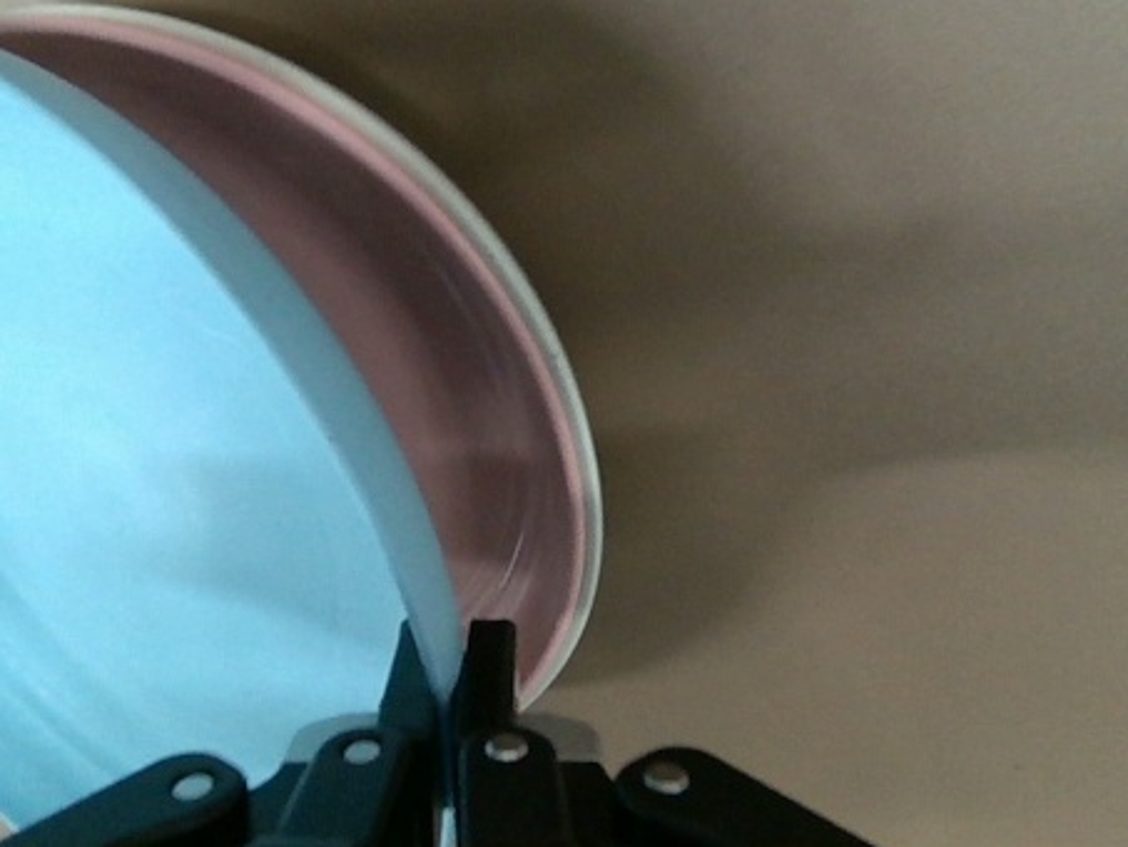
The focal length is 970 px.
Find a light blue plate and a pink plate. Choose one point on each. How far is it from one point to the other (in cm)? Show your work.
Light blue plate: pixel (56, 442), depth ≈ 20.6 cm
Pink plate: pixel (409, 275), depth ≈ 18.5 cm
Difference across the image ≈ 8.6 cm
Depth difference = 20.6 − 18.5 = 2.1 cm
Total distance = √(difference across the image² + depth difference²) = √(8.6² + 2.1²) = 8.9 cm
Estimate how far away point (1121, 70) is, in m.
0.15
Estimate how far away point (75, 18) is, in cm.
17.2
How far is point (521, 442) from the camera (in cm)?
20.0
